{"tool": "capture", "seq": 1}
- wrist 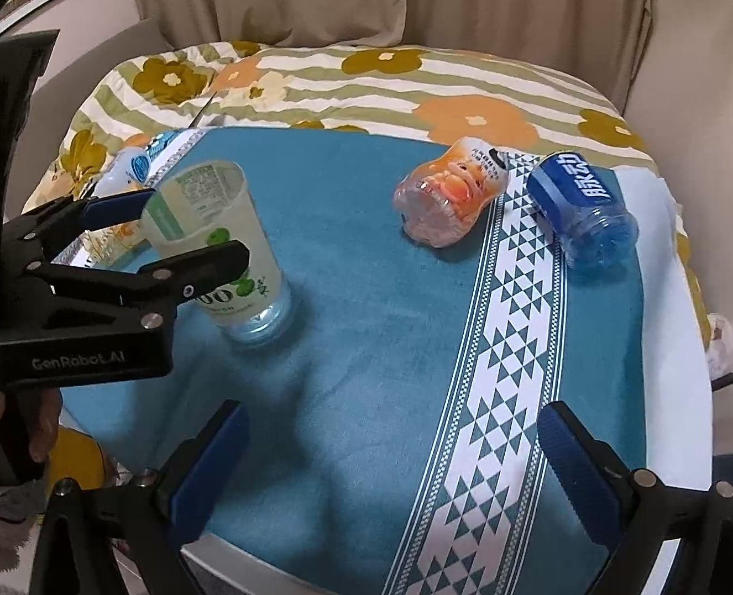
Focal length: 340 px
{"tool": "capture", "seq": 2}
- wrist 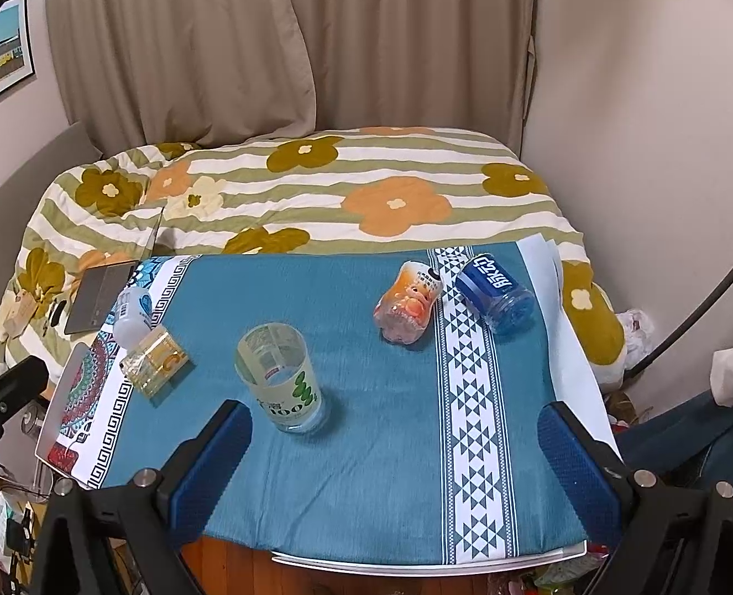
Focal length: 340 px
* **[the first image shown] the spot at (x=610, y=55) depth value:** 79.7 cm
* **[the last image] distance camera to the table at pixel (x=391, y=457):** 30.5 cm
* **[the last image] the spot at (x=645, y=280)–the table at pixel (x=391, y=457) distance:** 79.5 cm
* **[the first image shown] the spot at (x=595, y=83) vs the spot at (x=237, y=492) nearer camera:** the spot at (x=237, y=492)
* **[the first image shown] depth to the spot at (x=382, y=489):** 16.9 cm
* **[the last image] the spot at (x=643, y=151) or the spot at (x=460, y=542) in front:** the spot at (x=460, y=542)
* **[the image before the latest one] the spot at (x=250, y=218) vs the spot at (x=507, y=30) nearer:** the spot at (x=250, y=218)
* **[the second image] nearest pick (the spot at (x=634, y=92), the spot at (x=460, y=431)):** the spot at (x=460, y=431)
